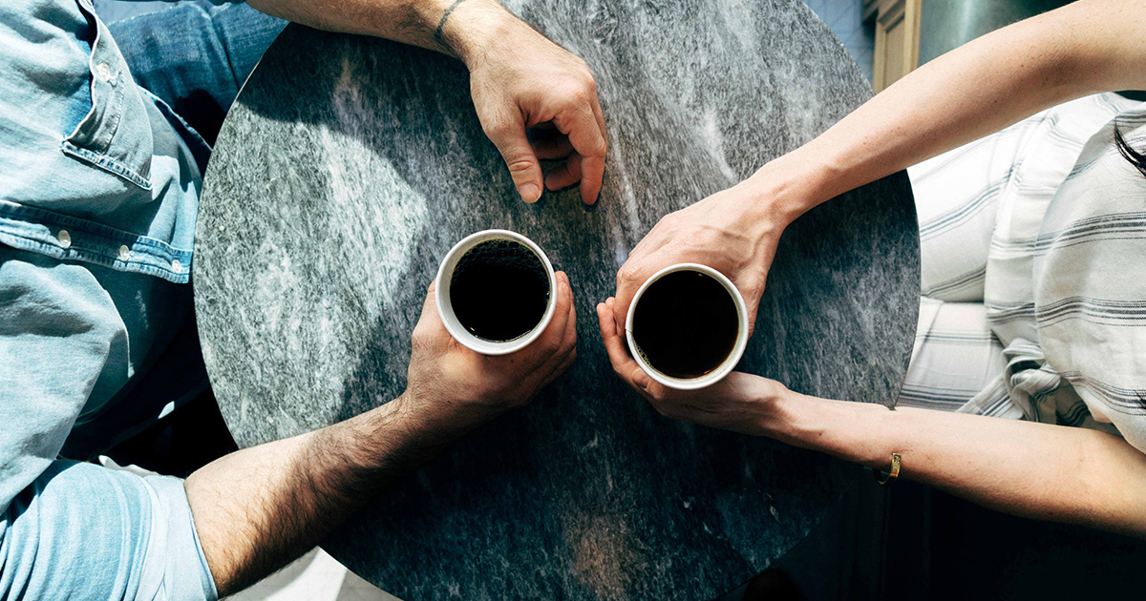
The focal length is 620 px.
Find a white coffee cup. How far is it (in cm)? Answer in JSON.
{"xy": [449, 305], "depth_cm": 42.1}
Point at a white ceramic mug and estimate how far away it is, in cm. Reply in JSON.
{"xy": [724, 362], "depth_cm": 41.1}
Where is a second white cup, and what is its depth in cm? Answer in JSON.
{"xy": [687, 326], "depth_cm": 45.9}
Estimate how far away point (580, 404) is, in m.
0.521
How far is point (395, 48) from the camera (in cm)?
54.6
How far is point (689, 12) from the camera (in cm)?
54.9
